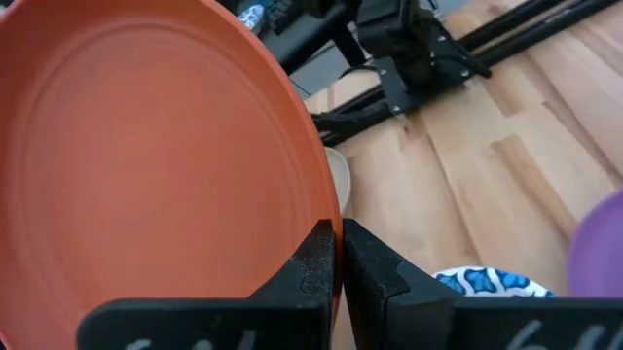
Pick the nearer of point (164,101) and point (395,278). Answer: point (395,278)
Out of point (193,229) and point (434,313), which one is the farther away? Answer: point (193,229)
Tell me whether point (492,106) is closer to the camera than point (176,64). Answer yes or no. Answer: no
What is the true 3D distance from point (176,64) to point (492,106)? Answer: 42.3 centimeters
